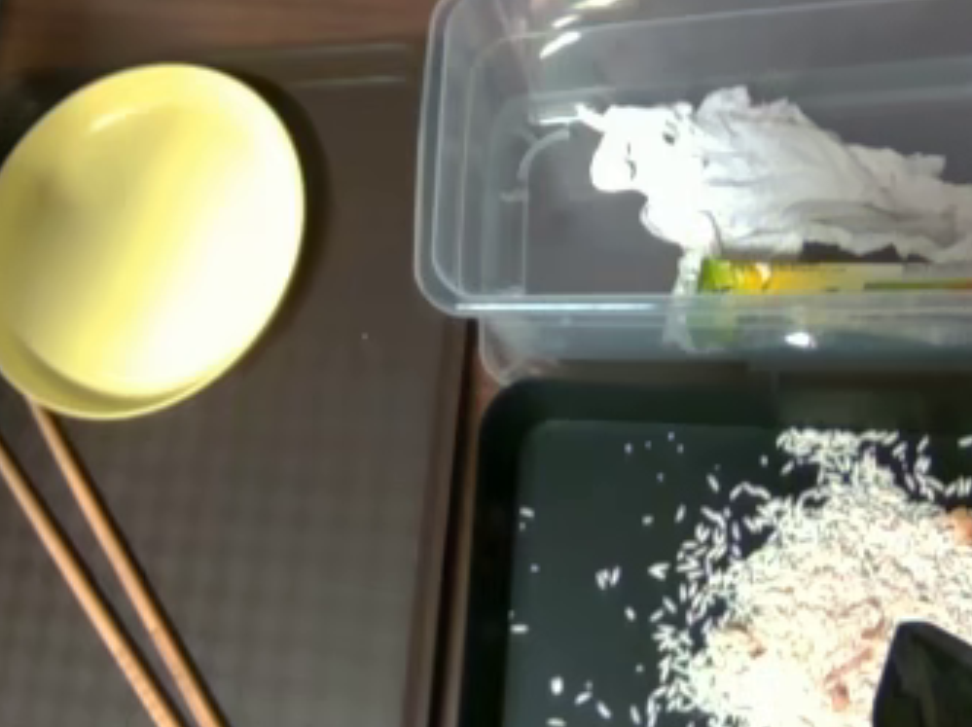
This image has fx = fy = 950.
Is it false that the yellow plate at pixel 135,243 sits right of the photo's centre?
yes
If the yellow plate at pixel 135,243 had to be moved to sit on the centre marker, should it go left or right?
right
